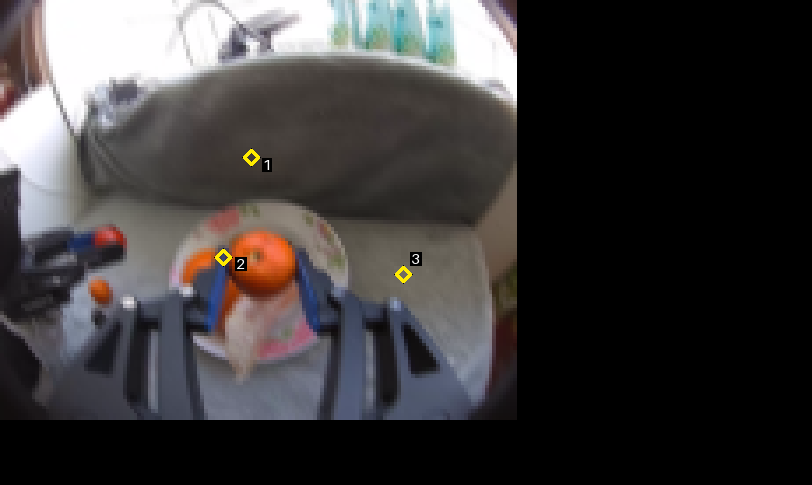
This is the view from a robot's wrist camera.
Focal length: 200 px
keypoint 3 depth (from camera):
16.2cm
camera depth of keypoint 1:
21.4cm
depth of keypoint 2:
10.7cm
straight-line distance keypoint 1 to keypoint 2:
13.5cm
